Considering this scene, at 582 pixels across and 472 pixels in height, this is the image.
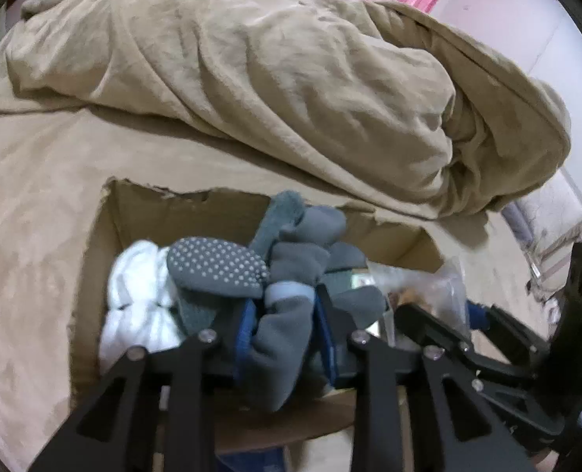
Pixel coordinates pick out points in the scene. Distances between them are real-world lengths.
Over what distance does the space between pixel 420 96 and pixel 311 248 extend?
9.47 inches

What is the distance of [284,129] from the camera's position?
0.229 metres

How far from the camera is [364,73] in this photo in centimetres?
21.0

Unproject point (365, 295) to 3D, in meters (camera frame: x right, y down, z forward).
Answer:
(0.043, 0.034, 0.130)

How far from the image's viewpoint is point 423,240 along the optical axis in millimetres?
202

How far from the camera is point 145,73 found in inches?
6.57

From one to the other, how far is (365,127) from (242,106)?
0.130 metres

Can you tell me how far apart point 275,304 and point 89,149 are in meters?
0.246

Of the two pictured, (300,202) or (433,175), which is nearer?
(300,202)

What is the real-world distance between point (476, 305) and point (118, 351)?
22.7 cm

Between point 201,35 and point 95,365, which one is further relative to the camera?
point 201,35

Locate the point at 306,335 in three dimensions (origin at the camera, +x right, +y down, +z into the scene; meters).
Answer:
(0.007, 0.040, 0.091)

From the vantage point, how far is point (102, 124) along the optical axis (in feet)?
0.637

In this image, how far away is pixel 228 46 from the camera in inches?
7.01

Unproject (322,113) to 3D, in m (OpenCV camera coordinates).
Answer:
(0.033, -0.125, 0.222)

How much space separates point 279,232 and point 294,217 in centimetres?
1.3

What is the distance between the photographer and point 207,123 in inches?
8.91

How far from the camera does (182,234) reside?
0.461 feet

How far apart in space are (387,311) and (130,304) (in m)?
0.142

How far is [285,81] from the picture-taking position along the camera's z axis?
201 mm

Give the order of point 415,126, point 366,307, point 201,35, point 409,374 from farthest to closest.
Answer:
point 415,126 → point 201,35 → point 366,307 → point 409,374

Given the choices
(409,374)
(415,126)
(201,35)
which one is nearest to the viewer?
(409,374)

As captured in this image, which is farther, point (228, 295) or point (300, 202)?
point (300, 202)
